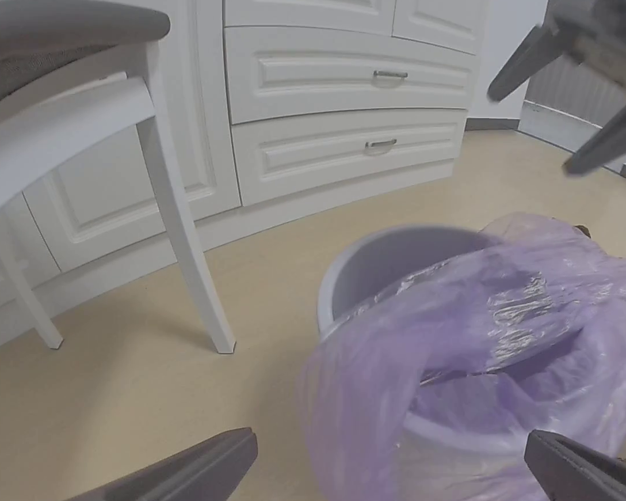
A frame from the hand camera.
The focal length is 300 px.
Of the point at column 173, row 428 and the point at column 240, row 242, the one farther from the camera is the point at column 240, row 242.
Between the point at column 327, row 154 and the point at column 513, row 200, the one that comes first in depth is the point at column 327, row 154.
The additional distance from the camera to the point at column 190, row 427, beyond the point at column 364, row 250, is one hundred millimetres.
